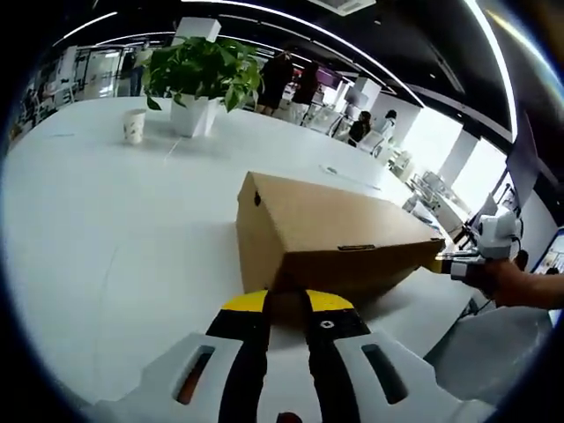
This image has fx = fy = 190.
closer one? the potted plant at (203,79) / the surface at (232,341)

surface at (232,341)

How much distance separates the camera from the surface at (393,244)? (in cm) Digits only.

14.7

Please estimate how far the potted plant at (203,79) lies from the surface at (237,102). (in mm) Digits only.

113

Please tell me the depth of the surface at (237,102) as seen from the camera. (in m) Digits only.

0.367

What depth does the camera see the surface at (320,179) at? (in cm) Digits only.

53.2

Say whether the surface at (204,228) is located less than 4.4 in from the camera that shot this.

no

